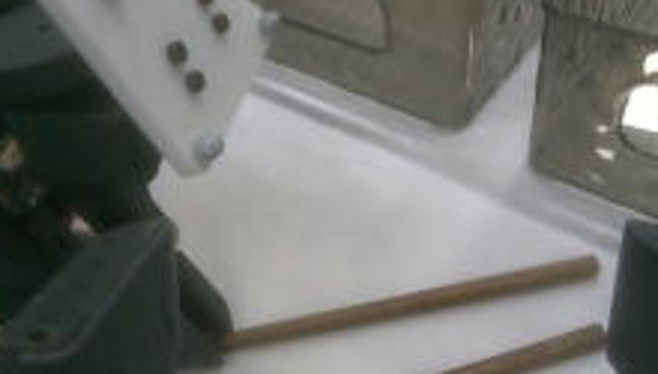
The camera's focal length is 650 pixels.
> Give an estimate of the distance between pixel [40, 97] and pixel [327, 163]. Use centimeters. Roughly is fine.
17
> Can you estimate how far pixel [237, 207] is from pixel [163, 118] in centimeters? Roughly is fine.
15
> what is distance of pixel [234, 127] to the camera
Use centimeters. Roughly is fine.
31
